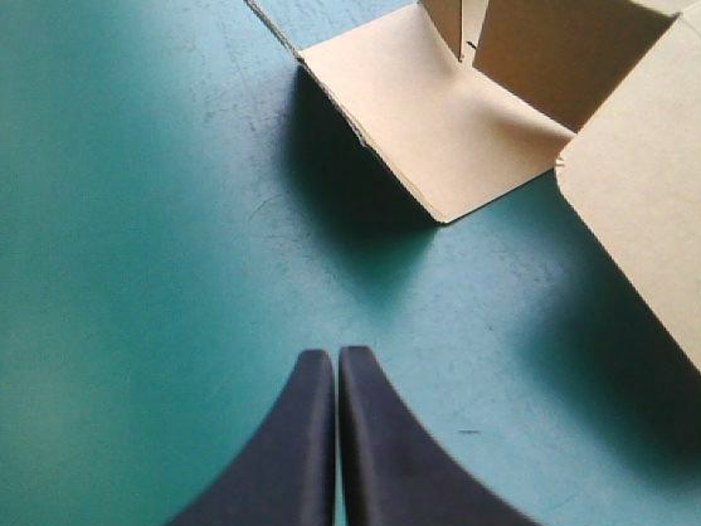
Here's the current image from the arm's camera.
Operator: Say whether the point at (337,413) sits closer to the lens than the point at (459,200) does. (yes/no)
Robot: yes
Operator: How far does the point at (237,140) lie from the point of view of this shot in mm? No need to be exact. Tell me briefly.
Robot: It's roughly 397 mm from the lens.
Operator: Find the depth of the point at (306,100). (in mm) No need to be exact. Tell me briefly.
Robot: It's 413 mm away.
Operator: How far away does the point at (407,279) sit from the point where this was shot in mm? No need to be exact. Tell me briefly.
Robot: Looks like 326 mm.
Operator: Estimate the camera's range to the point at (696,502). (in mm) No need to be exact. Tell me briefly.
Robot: I'd estimate 258 mm.
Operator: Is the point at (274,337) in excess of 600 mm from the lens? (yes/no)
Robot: no
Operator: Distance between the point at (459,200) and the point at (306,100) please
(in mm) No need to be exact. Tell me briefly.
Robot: Looks like 133 mm.
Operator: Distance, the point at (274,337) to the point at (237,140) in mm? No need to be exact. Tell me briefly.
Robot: 148 mm
